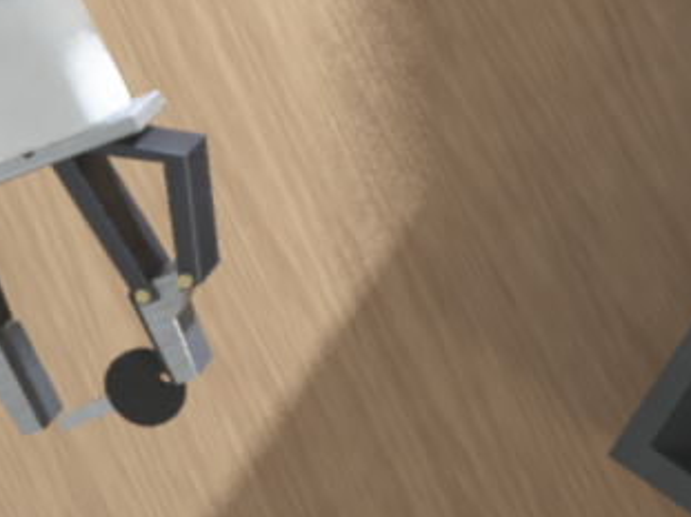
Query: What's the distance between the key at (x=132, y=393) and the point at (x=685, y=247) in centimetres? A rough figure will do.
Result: 39 cm
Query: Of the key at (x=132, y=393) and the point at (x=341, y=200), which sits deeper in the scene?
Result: The point at (x=341, y=200)
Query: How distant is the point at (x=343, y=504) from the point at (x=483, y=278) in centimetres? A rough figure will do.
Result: 12 cm
